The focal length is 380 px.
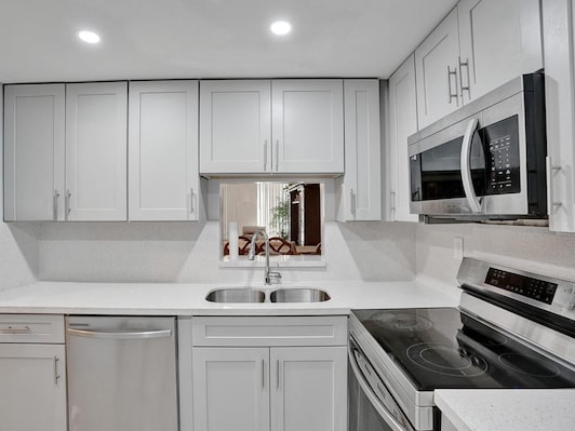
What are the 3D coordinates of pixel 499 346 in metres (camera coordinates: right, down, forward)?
(0.78, 0.48, 1.44)

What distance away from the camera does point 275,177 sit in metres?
2.58

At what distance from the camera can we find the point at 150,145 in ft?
7.46

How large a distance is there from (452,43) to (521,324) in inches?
44.8

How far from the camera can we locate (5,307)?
1.94 m

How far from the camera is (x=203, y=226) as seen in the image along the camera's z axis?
8.57ft

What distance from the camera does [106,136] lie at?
2.28 meters

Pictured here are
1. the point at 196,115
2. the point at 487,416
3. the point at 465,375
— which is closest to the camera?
the point at 487,416

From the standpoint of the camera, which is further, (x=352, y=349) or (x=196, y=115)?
(x=196, y=115)

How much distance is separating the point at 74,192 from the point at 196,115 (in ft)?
2.95

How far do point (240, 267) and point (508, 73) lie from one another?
6.25 ft

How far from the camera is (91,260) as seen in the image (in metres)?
2.59

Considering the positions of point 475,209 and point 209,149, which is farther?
point 209,149

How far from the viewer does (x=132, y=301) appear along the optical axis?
2050 mm

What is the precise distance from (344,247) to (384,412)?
1.38 m

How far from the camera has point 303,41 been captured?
1.81 m

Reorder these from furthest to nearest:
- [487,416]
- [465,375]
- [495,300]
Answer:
[495,300] → [465,375] → [487,416]

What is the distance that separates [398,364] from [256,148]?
4.74 feet

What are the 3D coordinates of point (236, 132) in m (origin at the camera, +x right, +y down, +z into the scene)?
(-0.31, -0.50, 2.28)

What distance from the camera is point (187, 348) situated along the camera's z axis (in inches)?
77.2

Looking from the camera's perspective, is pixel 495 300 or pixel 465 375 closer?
pixel 465 375

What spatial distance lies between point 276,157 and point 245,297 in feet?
3.06

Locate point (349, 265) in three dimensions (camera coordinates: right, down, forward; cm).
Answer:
(43, 34, 265)
